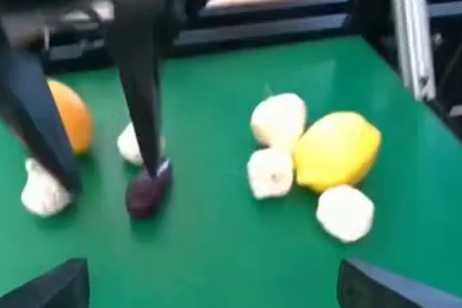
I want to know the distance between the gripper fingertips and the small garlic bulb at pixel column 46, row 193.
approximately 0.209 m

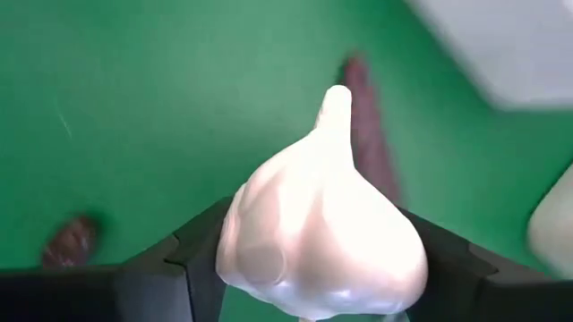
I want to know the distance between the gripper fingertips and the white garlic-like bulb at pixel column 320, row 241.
approximately 0.038 m

